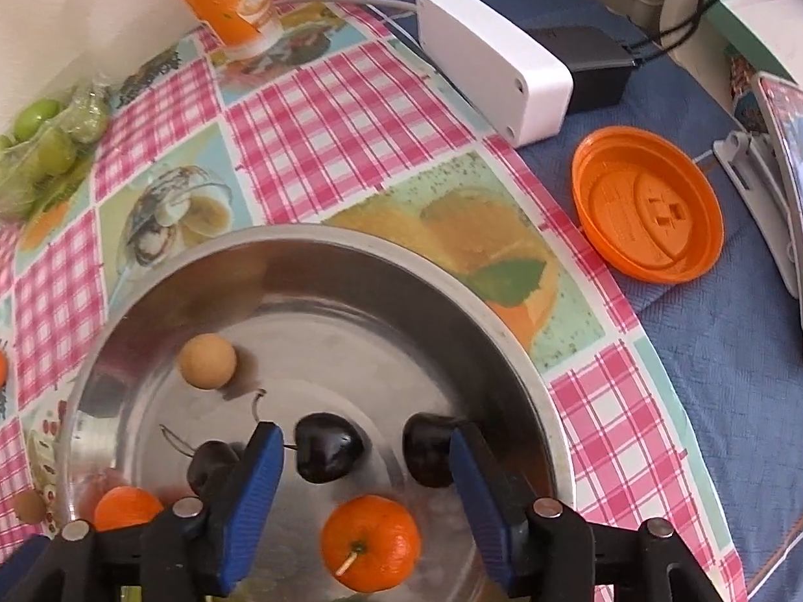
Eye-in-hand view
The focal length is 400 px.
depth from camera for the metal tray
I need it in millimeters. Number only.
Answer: 173
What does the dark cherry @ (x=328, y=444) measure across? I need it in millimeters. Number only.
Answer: 26
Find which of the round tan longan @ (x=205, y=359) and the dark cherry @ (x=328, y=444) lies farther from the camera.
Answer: round tan longan
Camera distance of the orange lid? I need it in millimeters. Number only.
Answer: 154
